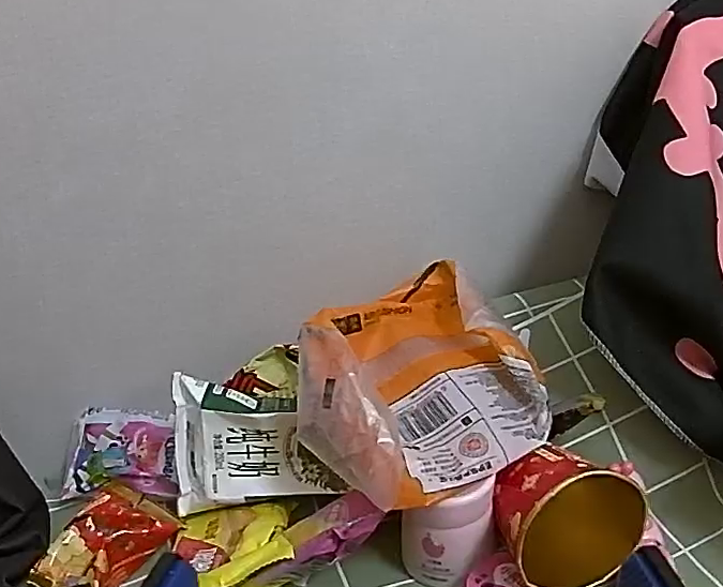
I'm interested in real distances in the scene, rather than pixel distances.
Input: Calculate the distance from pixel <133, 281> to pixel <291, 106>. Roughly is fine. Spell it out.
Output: five inches
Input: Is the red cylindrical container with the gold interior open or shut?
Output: It is open at the end facing the camera.
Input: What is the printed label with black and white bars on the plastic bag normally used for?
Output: It is a barcode, normally scanned to identify a product.
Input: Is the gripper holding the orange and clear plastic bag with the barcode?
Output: No, the bag is resting on the pile, away from the gripper's tips.
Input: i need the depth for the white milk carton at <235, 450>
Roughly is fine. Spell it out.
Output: sixteen inches
